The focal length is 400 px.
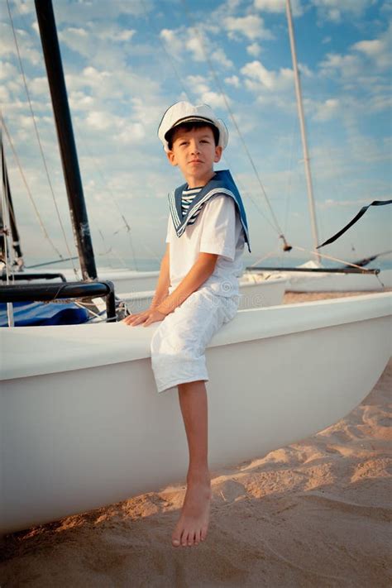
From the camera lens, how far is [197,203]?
162 cm

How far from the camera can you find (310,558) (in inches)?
53.9

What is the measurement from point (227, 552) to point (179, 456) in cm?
36

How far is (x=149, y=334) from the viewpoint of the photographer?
1.38 metres

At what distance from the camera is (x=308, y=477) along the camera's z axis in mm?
1895

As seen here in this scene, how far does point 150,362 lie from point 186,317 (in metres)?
0.19

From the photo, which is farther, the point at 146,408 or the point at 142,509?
the point at 142,509

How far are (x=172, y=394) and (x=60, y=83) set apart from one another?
2784 mm

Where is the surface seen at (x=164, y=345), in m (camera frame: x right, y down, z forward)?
(-0.10, 0.17, 1.32)

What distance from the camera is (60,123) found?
313 centimetres

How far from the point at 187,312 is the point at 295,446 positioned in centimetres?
128

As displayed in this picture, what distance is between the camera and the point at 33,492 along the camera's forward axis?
4.04 feet

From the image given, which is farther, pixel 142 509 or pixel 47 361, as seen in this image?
pixel 142 509

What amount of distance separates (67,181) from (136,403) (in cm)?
229

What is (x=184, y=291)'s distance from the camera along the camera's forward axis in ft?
4.96

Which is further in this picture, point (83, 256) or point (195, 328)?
point (83, 256)

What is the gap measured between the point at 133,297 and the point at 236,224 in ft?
8.48

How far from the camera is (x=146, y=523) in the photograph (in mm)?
1631

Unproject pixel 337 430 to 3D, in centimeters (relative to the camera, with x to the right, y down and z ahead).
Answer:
(86, 83, 246)

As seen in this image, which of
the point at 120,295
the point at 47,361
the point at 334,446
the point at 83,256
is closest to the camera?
the point at 47,361

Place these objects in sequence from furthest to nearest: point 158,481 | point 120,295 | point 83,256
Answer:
1. point 120,295
2. point 83,256
3. point 158,481

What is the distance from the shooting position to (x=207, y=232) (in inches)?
61.1

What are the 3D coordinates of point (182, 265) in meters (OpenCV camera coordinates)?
(-0.06, -0.12, 1.73)
